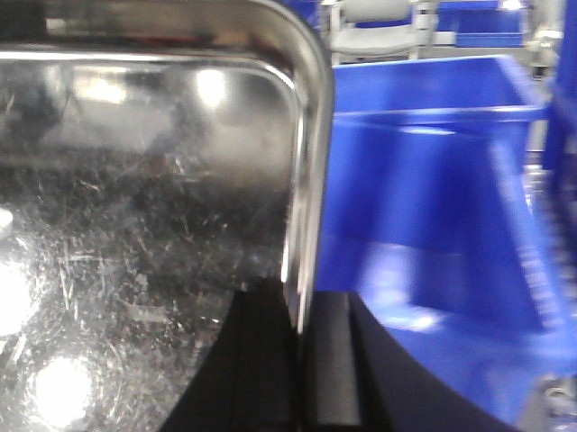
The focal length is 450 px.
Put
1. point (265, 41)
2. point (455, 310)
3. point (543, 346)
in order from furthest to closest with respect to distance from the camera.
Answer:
point (455, 310) → point (543, 346) → point (265, 41)

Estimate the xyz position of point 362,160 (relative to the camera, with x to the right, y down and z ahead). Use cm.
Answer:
(10.0, -5.6, 60.0)

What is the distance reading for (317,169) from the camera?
5.68 inches

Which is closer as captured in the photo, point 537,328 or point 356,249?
point 537,328

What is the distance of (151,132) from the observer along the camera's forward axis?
0.554ft

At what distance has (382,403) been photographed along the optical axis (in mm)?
70

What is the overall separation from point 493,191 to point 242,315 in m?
0.434

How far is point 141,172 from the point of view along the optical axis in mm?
171

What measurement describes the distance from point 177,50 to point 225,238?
2.79 inches

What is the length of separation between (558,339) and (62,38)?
28.0 cm

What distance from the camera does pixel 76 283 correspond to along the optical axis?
6.73 inches

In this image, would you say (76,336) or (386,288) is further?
(386,288)

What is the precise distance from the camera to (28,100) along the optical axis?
0.178 meters

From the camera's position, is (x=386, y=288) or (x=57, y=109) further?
(x=386, y=288)

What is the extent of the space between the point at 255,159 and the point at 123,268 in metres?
0.065

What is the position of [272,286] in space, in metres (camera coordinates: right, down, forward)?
(-0.004, 0.023, 0.118)

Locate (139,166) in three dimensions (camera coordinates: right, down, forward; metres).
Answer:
(-0.057, -0.014, 0.171)

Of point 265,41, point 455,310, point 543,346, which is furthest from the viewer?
point 455,310

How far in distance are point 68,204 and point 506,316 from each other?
311 mm

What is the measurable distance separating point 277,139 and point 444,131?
44.9 cm

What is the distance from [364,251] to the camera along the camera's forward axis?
609 millimetres

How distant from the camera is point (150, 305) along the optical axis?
16.5cm

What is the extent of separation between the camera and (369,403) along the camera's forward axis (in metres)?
0.078
